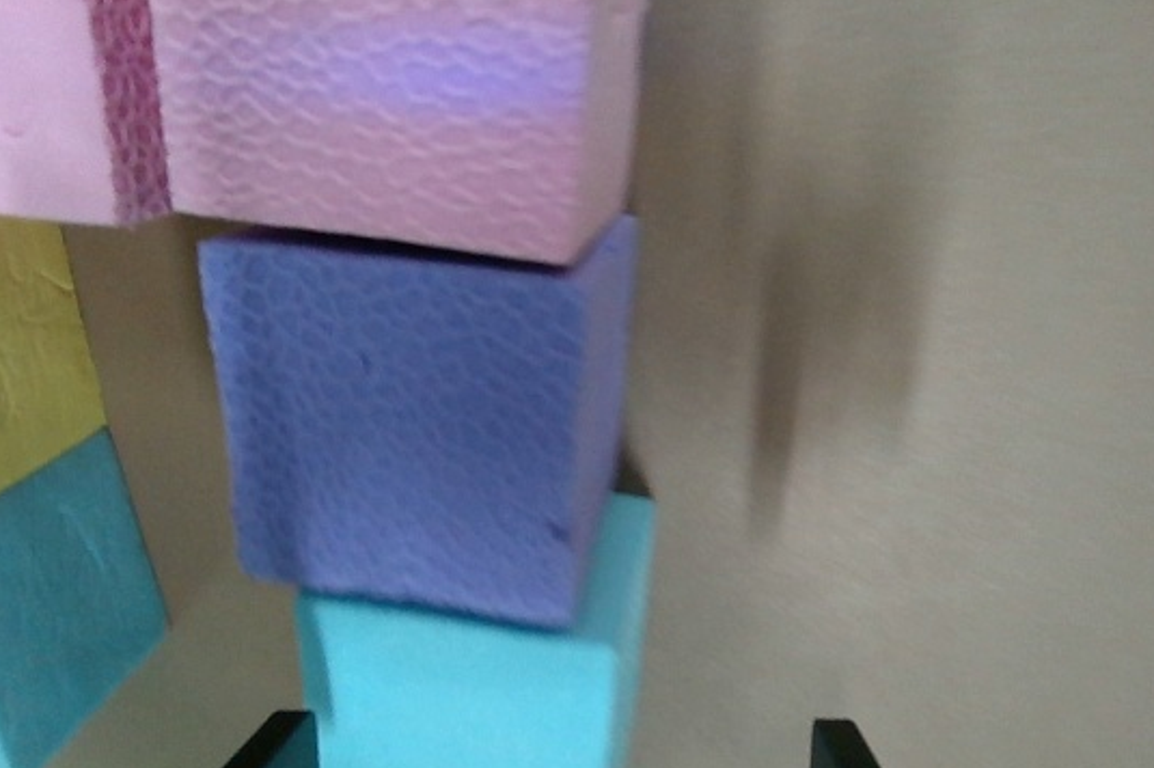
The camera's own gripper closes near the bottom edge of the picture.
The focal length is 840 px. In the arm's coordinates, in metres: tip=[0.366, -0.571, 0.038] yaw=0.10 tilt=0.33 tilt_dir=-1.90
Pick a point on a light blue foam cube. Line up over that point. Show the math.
Light blue foam cube: pixel (473, 728)
Spot straight below the gripper: (566, 761)
Offset right in the image ~ -0.016 m
Offset up in the image ~ 0.012 m
Image right, in the arm's axes = (cos(yaw), sin(yaw)) = (cos(0.10), sin(0.10)) = (0.995, 0.100)
Image up, in the arm's axes = (-sin(yaw), cos(yaw)) = (-0.100, 0.995)
Move = offset right * image right + offset up * image up = -0.016 * (0.995, 0.100) + 0.012 * (-0.100, 0.995) = (-0.017, 0.010) m
New position = tip + move = (0.366, -0.571) + (-0.017, 0.010) = (0.349, -0.561) m
Length of the move = sqrt((-0.017)**2 + 0.010**2) = 0.01972 m
Already lined up (within 0.02 m)? 0.01972 < 0.02, so yes
